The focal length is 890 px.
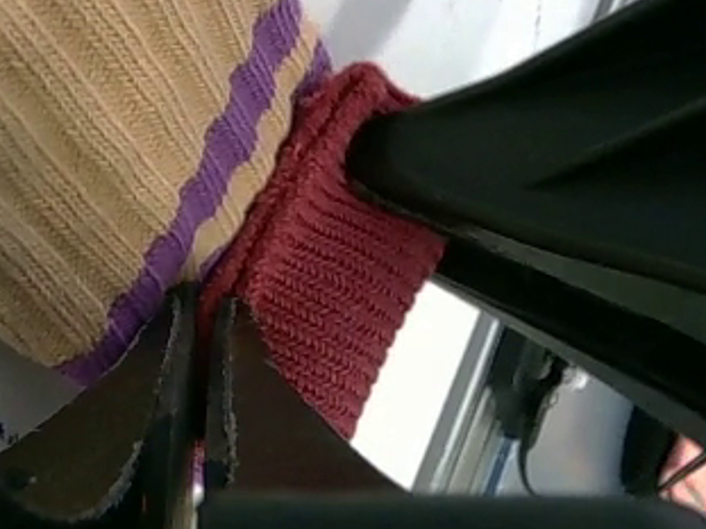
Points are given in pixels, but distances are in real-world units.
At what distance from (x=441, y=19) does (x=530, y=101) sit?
0.302 feet

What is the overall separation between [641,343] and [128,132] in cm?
9.4

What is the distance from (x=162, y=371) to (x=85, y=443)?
23 mm

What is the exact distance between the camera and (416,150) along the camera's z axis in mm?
158

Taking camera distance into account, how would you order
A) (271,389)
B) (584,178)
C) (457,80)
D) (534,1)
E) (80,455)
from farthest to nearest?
(534,1), (457,80), (584,178), (271,389), (80,455)

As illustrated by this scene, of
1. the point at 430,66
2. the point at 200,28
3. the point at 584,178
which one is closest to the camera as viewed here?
the point at 200,28

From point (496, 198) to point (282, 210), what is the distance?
0.04m

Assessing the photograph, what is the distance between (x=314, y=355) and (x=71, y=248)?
2.13 inches

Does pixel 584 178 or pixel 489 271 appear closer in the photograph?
pixel 584 178

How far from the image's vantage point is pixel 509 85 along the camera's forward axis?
0.520 feet

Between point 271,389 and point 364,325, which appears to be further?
point 364,325

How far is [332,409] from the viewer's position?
6.20 inches

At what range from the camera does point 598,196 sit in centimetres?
14.3

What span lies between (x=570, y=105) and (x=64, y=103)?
0.288ft

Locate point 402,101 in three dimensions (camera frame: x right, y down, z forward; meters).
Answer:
(0.009, -0.031, 0.170)

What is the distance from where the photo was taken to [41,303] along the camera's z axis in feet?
0.37

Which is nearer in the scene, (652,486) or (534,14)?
(534,14)

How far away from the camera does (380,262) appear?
0.16 metres

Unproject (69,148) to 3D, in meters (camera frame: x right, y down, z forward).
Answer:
(-0.036, -0.014, 0.108)

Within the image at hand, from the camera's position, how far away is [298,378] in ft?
0.50

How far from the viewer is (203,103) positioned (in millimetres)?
129

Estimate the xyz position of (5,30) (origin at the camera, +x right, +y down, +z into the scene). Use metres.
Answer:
(-0.039, -0.026, 0.094)

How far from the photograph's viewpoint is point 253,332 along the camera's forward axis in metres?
0.12
